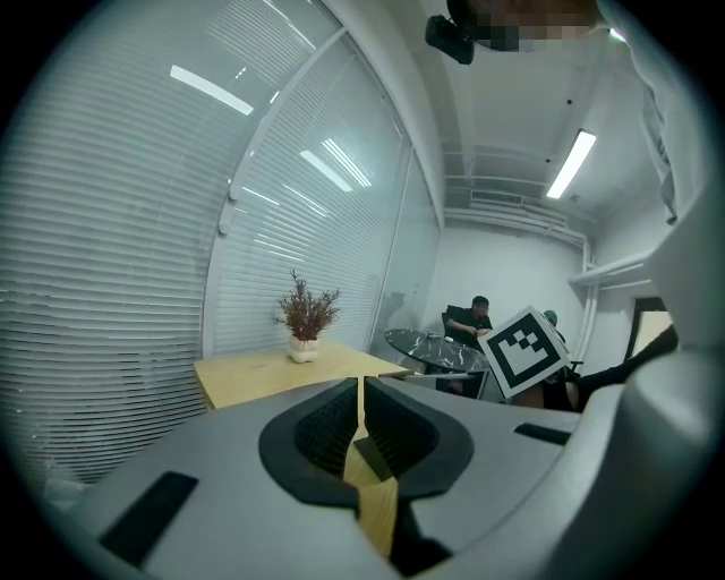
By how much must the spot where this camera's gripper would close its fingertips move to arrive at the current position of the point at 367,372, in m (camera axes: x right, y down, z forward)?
(0.011, 0.234, 0.458)

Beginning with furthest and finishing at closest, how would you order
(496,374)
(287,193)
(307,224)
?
(307,224)
(287,193)
(496,374)

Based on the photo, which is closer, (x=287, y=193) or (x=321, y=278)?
(x=287, y=193)

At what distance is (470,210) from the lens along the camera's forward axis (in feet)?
8.621

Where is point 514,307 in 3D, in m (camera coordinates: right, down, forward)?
(2.776, 0.308, 2.495)

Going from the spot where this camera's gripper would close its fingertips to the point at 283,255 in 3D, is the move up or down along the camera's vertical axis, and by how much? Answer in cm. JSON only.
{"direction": "up", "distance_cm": 18.1}

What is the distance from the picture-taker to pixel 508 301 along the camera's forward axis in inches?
100.81

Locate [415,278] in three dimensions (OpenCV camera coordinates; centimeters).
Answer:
(65.6, -15.6, 206.0)

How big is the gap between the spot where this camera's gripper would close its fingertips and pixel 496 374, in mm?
116

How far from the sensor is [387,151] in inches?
39.96

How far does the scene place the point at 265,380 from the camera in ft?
1.249

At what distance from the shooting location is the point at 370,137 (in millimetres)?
833

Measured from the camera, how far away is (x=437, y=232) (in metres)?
2.880

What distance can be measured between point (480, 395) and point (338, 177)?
34.94 inches

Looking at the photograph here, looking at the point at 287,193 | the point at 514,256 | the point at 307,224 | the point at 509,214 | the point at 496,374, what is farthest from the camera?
the point at 514,256

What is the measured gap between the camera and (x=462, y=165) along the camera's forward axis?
2.310 meters

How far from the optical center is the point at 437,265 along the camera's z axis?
314.6 centimetres

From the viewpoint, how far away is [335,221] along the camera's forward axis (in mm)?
762

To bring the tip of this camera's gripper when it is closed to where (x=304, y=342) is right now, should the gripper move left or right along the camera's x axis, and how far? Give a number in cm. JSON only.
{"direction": "left", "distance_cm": 19.5}

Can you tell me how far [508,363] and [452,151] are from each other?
10.848 ft

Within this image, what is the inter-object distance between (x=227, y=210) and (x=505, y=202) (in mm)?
3663

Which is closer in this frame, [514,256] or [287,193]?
[287,193]

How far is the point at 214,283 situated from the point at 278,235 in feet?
0.855

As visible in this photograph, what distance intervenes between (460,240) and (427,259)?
1181mm

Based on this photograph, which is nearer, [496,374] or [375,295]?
[496,374]

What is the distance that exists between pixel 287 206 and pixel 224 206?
0.220 m

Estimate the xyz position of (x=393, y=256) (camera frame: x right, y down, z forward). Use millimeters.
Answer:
(259, -283, 1383)
